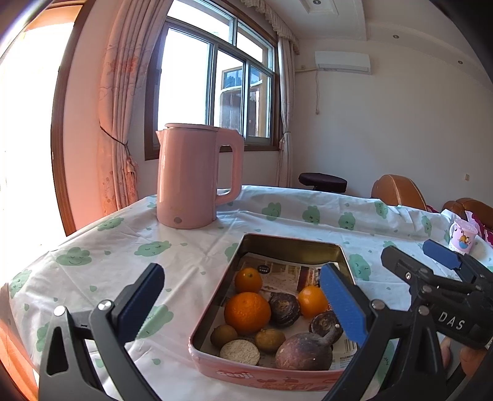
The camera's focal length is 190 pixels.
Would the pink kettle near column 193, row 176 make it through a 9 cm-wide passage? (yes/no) No.
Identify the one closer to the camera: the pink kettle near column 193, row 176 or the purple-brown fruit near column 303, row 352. The purple-brown fruit.
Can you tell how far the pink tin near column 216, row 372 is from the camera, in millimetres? Approx. 107 mm.
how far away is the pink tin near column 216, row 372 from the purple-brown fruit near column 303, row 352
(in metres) Approx. 0.070 m.
